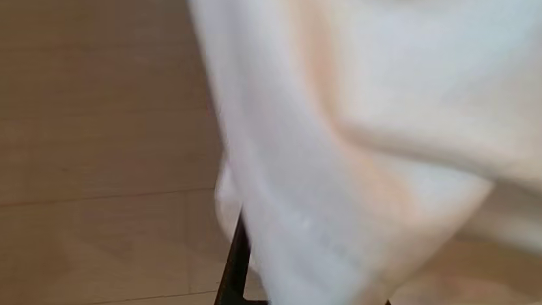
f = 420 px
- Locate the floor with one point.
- x=25, y=179
